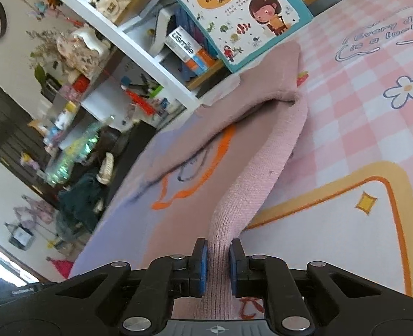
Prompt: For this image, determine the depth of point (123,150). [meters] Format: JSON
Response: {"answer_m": 0.840}

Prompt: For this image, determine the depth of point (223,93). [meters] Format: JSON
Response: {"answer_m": 0.574}

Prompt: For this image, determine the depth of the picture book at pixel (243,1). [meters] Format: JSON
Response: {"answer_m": 0.533}

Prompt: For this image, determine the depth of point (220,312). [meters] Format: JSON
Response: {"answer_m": 0.118}

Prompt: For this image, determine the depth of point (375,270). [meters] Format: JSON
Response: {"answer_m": 0.108}

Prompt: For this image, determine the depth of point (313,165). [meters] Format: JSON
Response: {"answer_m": 0.200}

